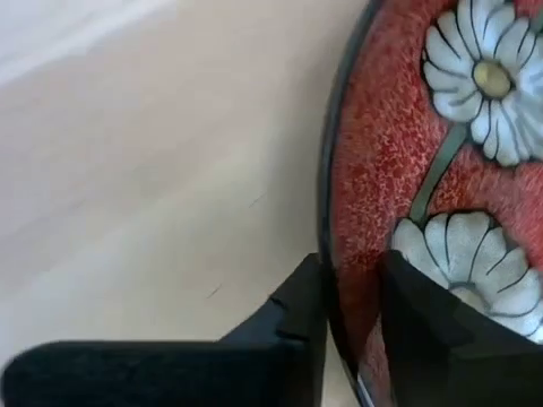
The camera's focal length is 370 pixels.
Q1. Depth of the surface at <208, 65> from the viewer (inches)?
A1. 4.1 in

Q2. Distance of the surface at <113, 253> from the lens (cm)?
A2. 10.1 cm

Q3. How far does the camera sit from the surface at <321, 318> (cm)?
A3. 7.6 cm

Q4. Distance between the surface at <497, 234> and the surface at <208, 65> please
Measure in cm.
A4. 10.1 cm

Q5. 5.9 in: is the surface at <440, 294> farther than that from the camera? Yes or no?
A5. no

